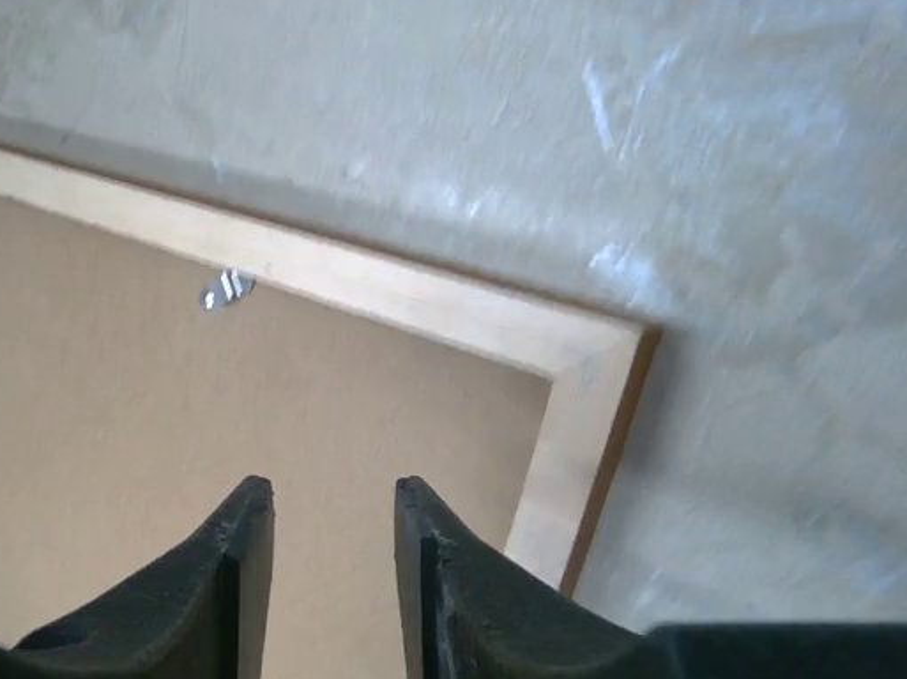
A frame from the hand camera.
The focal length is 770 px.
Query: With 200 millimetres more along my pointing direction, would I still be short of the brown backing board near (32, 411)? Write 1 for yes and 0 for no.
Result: 0
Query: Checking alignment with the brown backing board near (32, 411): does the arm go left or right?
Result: Left.
